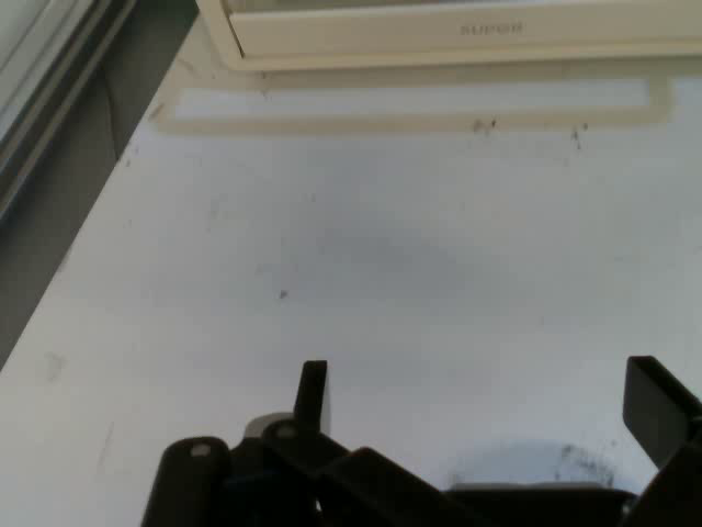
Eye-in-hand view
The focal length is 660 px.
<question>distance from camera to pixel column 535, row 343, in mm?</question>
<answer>441 mm or so.</answer>
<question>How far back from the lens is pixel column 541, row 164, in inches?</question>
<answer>It's roughly 19.9 in from the lens.</answer>
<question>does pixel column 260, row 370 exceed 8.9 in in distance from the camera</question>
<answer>Yes.</answer>
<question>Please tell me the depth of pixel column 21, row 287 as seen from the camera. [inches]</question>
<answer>22.9 in, roughly.</answer>
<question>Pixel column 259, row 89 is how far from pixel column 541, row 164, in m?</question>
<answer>The distance is about 0.248 m.</answer>
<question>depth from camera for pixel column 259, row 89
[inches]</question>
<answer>22.8 in from the camera.</answer>
